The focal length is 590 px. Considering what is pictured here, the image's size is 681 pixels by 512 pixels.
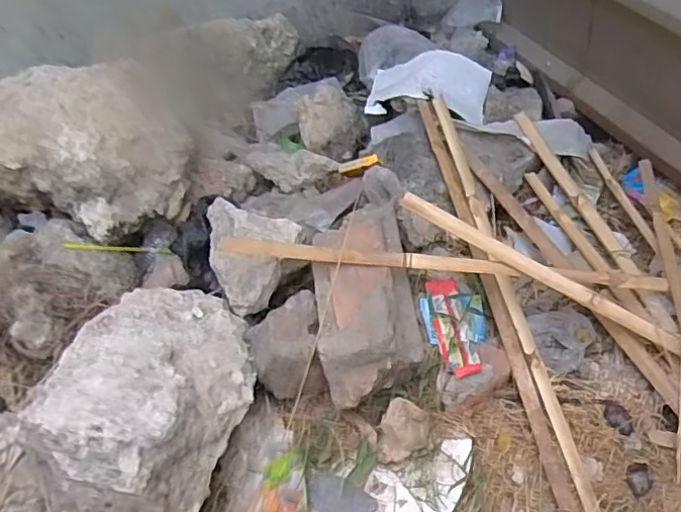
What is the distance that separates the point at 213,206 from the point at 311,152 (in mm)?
247

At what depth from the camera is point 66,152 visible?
3.548ft

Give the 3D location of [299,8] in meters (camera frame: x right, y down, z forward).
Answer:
(-0.075, -0.562, 1.486)

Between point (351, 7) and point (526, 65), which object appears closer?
point (526, 65)

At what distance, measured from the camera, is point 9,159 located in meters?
1.114

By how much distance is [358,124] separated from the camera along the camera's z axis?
1284 mm

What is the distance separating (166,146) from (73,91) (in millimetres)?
177

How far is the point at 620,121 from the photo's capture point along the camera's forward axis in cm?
117.9

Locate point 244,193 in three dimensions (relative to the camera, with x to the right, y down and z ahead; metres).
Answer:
(-0.176, -0.115, 1.245)

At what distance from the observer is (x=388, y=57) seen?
4.671ft

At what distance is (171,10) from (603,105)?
92.4cm

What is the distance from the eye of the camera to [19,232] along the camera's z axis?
3.764ft

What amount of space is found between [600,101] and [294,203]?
0.682m

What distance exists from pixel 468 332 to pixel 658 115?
597 mm

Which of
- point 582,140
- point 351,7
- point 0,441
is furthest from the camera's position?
point 351,7

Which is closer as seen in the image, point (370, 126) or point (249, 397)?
point (249, 397)

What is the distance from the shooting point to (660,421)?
794 millimetres

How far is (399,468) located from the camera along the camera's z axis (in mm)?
844

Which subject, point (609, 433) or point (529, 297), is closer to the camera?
point (609, 433)

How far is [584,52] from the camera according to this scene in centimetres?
123.1

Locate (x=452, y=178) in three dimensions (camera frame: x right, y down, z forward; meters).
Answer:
(0.218, -0.143, 1.119)

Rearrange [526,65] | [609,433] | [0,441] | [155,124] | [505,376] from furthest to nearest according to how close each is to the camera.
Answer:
[526,65] > [155,124] > [0,441] > [505,376] > [609,433]

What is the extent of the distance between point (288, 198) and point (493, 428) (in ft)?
1.970
